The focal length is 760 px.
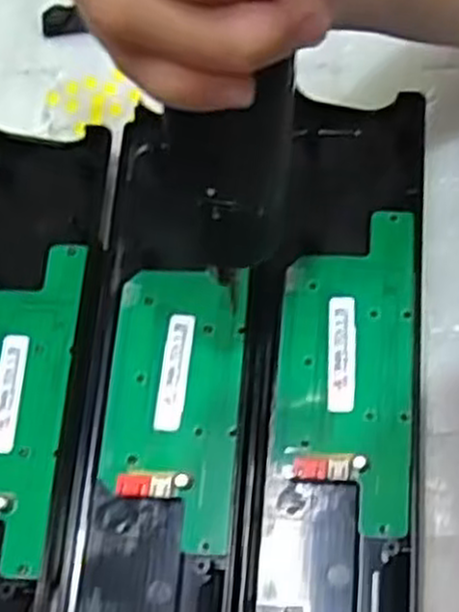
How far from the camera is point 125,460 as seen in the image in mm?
309

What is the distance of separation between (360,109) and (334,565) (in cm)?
20.4

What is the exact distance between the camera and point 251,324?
32.4cm

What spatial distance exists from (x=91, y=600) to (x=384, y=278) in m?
0.17

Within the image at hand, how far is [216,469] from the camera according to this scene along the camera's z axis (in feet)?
0.99

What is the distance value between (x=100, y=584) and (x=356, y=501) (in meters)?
0.10

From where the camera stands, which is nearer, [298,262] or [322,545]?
[322,545]

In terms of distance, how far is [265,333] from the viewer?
32.4 cm

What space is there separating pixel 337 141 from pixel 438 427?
0.14 metres

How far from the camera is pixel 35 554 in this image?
29.9cm

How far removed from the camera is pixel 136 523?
30.7 centimetres

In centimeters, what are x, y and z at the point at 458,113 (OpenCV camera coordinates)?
(10.7, -8.9, 35.6)

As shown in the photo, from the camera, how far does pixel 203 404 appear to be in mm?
313

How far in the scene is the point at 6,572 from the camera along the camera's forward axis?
0.30 meters

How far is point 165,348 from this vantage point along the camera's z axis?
0.33m

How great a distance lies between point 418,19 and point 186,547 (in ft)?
0.68

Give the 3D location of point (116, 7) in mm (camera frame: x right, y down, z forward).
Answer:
(-21, -58, 163)

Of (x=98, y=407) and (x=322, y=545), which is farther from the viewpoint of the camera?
(x=98, y=407)

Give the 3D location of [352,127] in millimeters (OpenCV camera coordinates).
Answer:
(58, -81, 359)

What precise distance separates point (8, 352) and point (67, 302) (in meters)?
0.03
